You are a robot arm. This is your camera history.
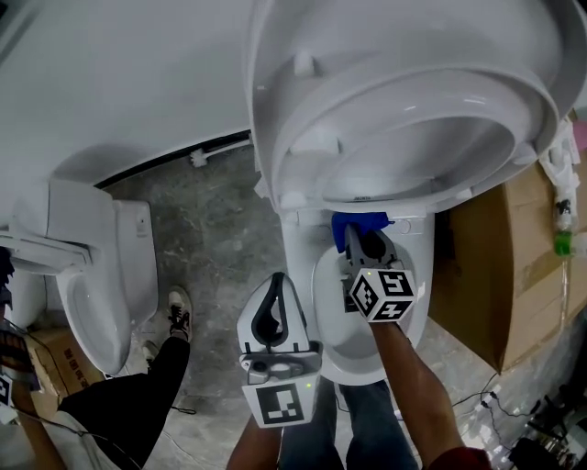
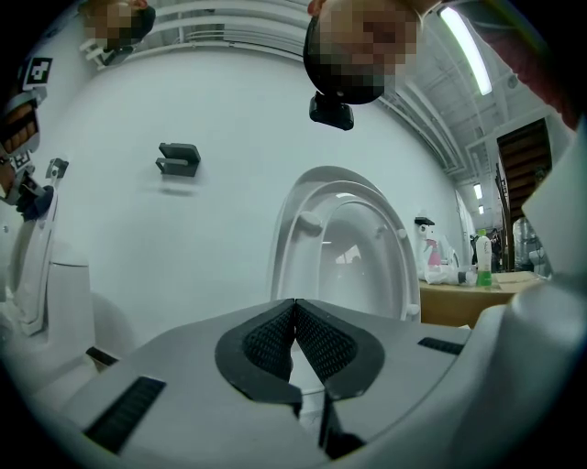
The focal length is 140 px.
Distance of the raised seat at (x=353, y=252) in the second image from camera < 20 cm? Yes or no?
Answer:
no
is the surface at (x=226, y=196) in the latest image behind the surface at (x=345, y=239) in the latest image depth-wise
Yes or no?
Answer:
yes
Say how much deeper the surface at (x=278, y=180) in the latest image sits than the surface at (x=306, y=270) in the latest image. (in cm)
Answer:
40.3 cm
